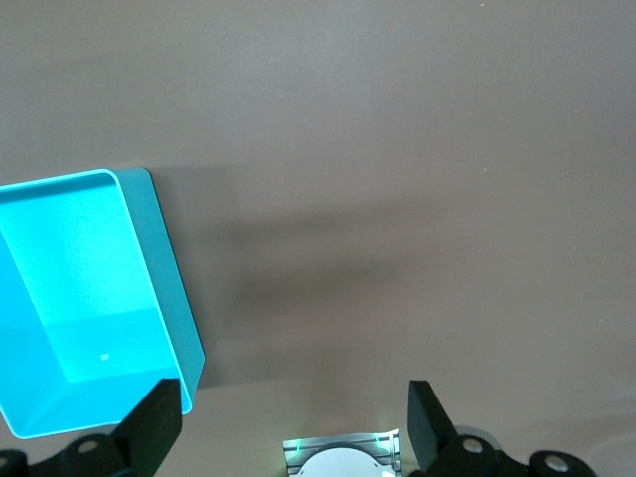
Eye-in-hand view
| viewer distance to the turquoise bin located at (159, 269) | 0.463 metres |
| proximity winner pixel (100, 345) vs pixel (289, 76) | pixel (289, 76) |
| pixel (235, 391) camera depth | 0.610 metres |
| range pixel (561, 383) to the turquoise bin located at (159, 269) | 0.635 metres |
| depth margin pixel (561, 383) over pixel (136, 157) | 0.121 metres |
